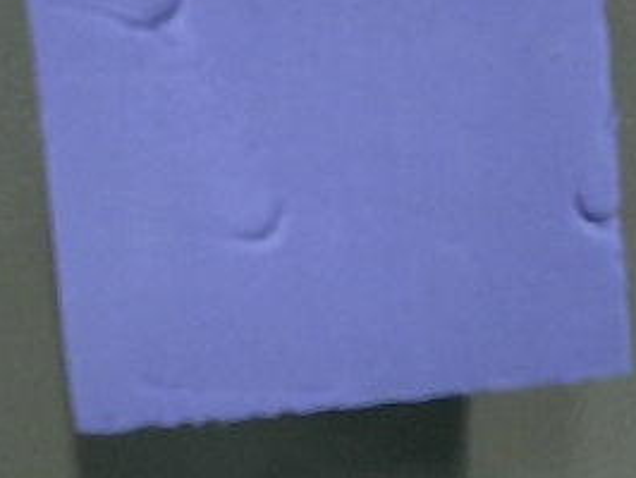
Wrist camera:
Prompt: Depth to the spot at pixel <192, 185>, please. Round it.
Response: 11cm

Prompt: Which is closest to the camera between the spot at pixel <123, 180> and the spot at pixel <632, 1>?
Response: The spot at pixel <123, 180>

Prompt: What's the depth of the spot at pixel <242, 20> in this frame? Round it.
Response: 11cm

